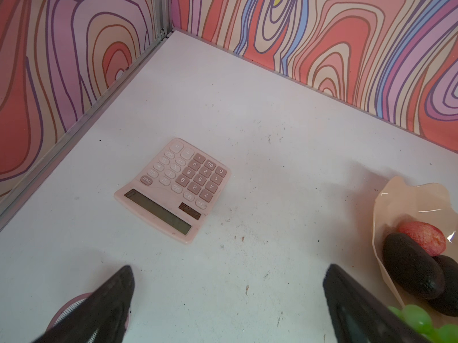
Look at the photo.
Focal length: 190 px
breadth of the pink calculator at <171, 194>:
11.8 cm
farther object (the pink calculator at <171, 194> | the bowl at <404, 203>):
the bowl
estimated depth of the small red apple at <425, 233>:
32.0 cm
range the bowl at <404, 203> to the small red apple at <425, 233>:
6.0 cm
